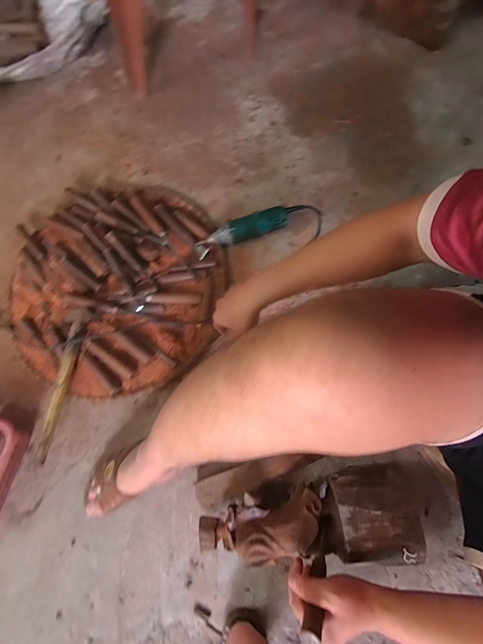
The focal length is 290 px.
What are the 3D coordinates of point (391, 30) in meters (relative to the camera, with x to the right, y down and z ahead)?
(0.403, -0.781, 0.766)

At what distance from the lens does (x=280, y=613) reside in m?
0.496

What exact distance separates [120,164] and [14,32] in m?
0.443

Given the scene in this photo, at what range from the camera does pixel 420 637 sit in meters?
0.321

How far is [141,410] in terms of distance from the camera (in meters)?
0.617

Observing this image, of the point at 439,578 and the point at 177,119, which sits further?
the point at 177,119

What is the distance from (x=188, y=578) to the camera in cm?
51.1

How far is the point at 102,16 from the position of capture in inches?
25.97

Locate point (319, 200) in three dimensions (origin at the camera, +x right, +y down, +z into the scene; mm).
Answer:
(192, -299, 701)

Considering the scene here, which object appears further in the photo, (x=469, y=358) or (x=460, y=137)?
(x=460, y=137)

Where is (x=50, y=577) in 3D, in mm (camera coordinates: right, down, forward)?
(-347, 465, 519)

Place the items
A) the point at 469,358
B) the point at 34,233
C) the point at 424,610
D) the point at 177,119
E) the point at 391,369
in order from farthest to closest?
the point at 177,119 → the point at 34,233 → the point at 424,610 → the point at 469,358 → the point at 391,369

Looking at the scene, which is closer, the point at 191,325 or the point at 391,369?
the point at 391,369

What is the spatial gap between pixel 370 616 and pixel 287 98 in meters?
1.049

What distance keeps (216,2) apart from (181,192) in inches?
22.18

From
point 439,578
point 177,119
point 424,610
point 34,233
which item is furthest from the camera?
point 177,119

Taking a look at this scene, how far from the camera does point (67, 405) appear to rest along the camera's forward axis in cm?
60.8

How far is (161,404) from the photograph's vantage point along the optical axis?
61.3cm

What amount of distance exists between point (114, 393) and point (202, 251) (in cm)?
36.9

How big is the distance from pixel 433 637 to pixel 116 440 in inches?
21.70

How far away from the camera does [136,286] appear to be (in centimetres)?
64.0

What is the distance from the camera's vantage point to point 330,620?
343mm

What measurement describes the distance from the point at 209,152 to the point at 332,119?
0.334m
